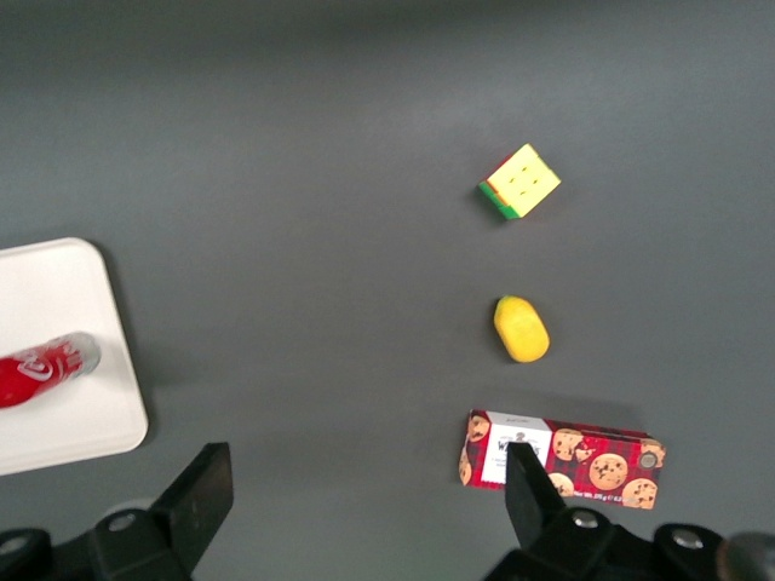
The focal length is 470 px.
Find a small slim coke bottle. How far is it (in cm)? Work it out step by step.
Position in the image: (33, 369)
Edges: (37, 346), (53, 387)
Size in pixels = √((53 − 37)² + (387 − 346)²) = 44 px
True size ≈ 4.6 cm
Distance from the camera = focal length × true size ÷ size in pixels = 470 × 4.6 ÷ 44 = 49.1 cm
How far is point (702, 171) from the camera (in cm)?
55.4
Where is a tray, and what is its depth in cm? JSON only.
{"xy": [55, 285], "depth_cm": 55.2}
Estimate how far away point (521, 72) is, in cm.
53.4
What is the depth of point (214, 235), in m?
0.550
